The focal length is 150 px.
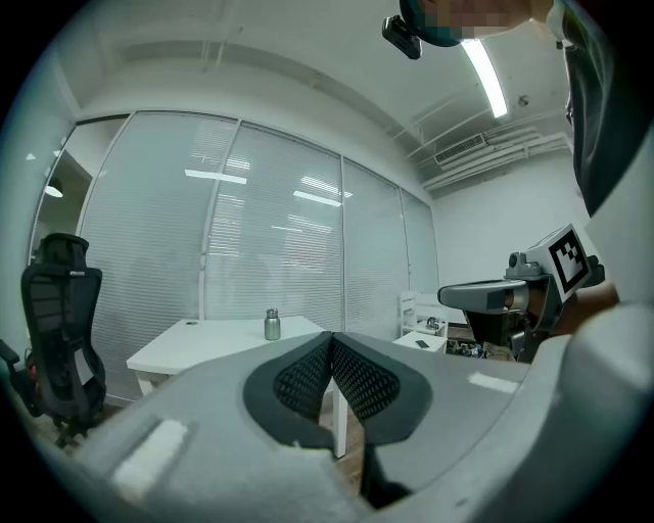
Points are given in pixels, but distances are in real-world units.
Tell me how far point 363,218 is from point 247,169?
3.959 feet

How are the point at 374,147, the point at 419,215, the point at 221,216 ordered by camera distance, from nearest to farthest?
1. the point at 221,216
2. the point at 374,147
3. the point at 419,215

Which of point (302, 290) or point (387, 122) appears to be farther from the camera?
point (387, 122)

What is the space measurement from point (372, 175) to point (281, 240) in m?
1.477

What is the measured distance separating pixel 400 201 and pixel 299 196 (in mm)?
1570

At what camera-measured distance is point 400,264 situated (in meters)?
1.927

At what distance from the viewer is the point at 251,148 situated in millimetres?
1056

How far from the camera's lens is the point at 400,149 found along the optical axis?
236.4cm

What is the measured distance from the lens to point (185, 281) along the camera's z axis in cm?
76.7

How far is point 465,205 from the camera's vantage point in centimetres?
227.0

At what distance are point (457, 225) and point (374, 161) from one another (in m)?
2.017

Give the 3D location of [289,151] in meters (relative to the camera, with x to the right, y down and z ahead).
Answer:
(-0.360, -0.989, 1.239)

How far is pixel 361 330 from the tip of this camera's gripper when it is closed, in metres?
1.573

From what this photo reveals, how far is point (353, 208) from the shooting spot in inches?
61.78

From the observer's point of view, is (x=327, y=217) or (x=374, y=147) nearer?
(x=327, y=217)

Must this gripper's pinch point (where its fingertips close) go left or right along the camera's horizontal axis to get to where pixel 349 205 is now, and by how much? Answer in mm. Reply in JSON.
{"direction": "right", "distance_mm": 213}

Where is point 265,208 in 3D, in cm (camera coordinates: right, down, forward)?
(-48.4, -38.0, 110.0)

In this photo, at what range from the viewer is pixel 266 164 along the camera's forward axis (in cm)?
111.9

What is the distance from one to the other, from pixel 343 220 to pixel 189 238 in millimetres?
1273

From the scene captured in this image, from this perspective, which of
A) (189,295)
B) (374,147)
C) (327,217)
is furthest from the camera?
(374,147)

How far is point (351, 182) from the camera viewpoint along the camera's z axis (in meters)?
1.597

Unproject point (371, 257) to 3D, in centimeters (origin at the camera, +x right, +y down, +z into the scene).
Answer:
(46.4, -0.7, 164.4)

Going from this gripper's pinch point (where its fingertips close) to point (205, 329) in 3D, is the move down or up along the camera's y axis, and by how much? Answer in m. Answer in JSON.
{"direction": "down", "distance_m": 0.317}

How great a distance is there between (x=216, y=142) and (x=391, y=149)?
2.527 metres

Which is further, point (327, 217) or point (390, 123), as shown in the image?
point (390, 123)

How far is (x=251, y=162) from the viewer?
3.467 ft

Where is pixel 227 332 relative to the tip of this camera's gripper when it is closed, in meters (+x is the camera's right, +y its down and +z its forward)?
(-0.521, 0.323, 0.548)
